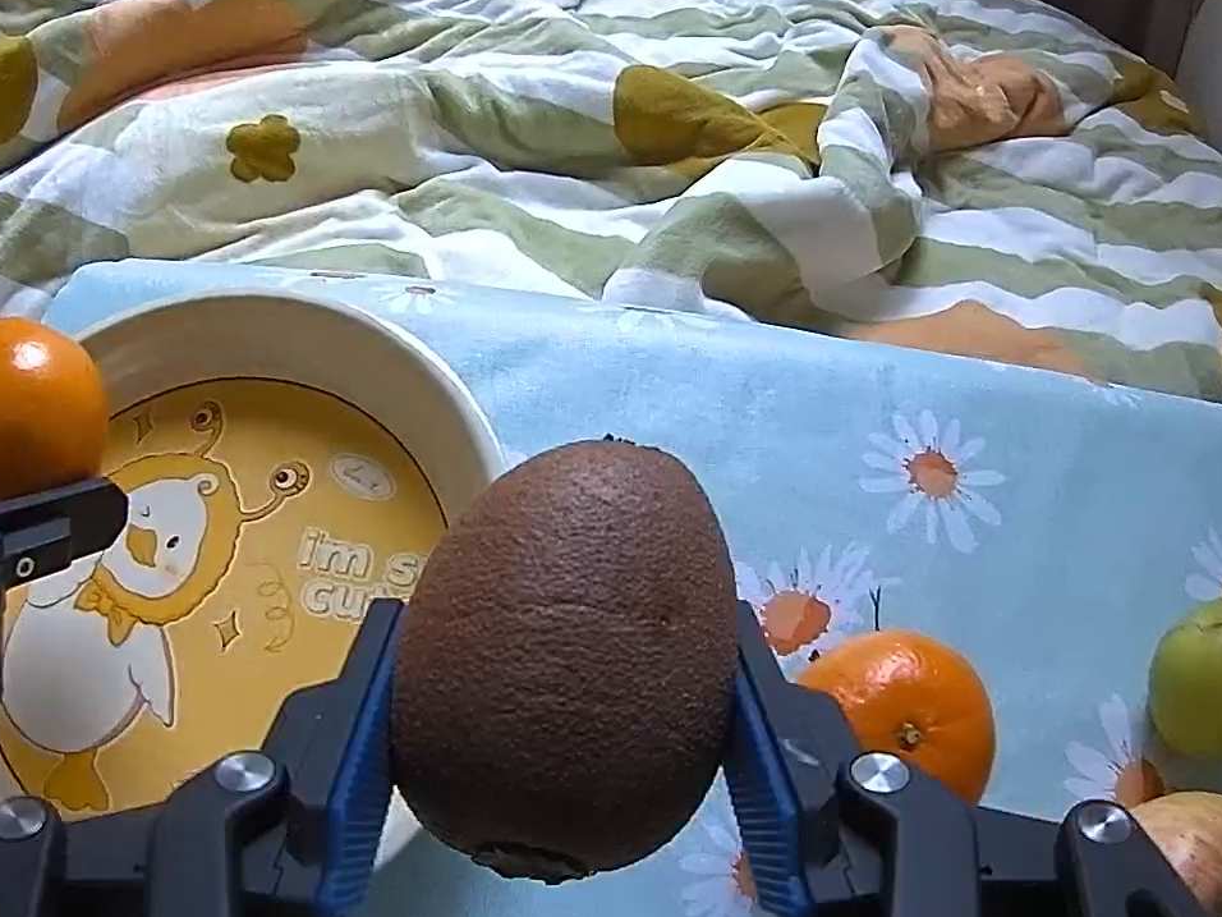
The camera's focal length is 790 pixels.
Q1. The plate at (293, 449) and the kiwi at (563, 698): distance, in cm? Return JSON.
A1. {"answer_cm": 17.7}

